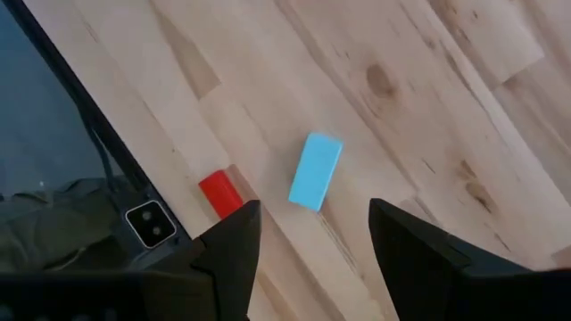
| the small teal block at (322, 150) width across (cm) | 2.9 |
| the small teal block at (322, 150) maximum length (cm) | 6.4 |
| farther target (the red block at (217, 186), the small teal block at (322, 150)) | red block |
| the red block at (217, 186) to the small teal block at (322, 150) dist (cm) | 11.4 |
